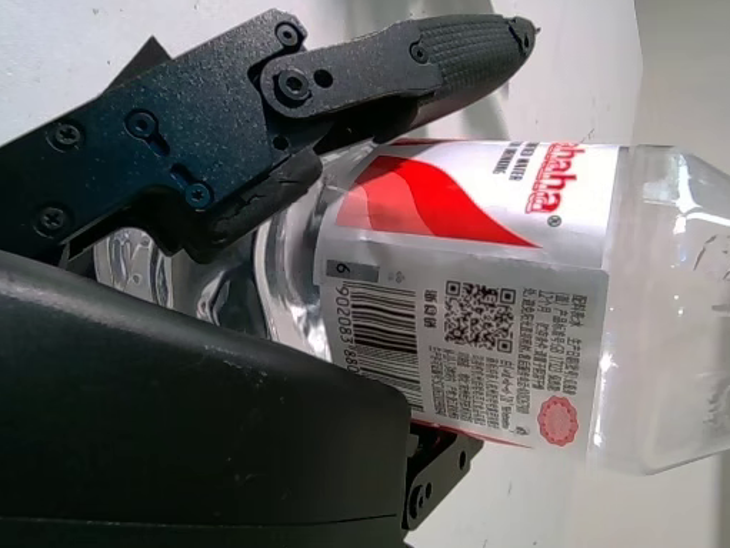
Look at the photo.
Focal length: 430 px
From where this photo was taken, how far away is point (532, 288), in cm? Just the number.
8.0
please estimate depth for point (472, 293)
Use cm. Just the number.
8.4
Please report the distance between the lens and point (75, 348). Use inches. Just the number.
1.8
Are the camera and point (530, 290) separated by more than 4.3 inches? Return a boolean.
false
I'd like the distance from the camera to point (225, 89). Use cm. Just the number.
7.0
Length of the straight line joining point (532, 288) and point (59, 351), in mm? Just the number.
73
